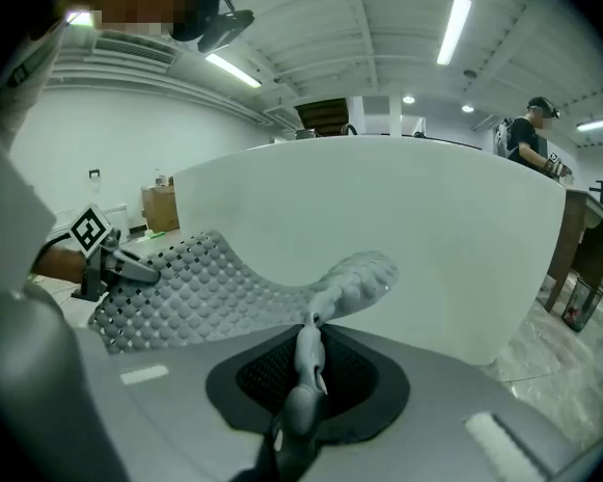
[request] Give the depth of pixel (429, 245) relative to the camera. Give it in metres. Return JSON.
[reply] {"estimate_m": 0.262}
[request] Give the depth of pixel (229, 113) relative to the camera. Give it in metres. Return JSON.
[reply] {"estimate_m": 3.049}
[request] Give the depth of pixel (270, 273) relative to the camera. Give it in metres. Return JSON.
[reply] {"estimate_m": 0.470}
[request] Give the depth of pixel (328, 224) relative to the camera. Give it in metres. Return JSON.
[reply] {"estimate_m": 0.349}
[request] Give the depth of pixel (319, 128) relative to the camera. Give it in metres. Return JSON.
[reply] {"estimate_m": 3.756}
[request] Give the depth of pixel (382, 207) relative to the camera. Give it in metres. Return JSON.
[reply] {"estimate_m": 0.287}
